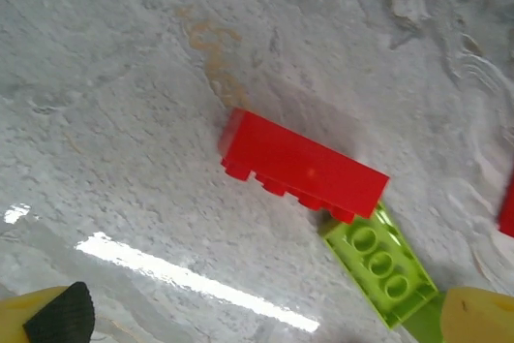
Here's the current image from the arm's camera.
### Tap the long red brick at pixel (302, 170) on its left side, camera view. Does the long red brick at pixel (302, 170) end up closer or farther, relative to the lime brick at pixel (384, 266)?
Closer

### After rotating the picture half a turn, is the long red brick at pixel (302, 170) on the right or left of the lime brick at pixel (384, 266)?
Right

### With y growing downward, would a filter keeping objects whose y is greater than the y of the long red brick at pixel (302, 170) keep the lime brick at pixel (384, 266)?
Yes

